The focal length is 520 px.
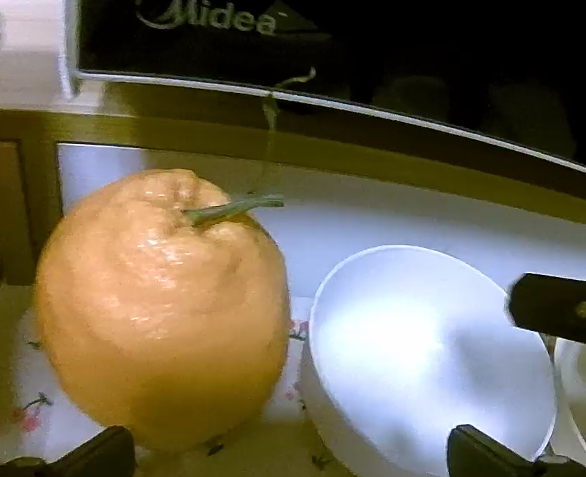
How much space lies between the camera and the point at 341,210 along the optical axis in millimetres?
242

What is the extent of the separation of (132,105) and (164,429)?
130 mm

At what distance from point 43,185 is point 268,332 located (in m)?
0.128

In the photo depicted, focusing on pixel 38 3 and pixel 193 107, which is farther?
pixel 38 3

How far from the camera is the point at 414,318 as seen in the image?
0.717 ft

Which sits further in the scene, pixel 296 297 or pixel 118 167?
pixel 296 297

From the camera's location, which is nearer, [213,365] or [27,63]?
[213,365]

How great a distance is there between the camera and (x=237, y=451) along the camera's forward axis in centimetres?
18.3

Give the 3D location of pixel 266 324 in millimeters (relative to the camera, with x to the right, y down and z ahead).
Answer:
(-8, 27, 157)

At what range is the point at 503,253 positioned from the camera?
0.889 ft

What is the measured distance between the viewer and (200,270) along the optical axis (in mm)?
138

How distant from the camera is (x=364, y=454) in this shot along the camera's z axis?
0.520 feet

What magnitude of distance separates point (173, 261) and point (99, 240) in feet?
0.078

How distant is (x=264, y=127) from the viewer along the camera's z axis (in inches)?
8.31

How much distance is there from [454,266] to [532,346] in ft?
0.163

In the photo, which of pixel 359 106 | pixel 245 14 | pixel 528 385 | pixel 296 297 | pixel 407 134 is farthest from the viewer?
pixel 296 297

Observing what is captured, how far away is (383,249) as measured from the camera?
21.2 cm

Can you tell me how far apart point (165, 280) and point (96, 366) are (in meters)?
0.036

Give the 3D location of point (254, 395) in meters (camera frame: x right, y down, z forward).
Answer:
(-0.013, 0.051, 0.162)

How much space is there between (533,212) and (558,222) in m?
0.021

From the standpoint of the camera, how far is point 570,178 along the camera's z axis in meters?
0.247

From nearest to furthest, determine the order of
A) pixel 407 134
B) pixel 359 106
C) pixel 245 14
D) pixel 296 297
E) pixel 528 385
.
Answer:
1. pixel 245 14
2. pixel 359 106
3. pixel 528 385
4. pixel 407 134
5. pixel 296 297

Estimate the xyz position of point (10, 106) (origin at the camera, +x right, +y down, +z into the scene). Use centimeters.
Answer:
(-11.5, -5.8, 18.4)
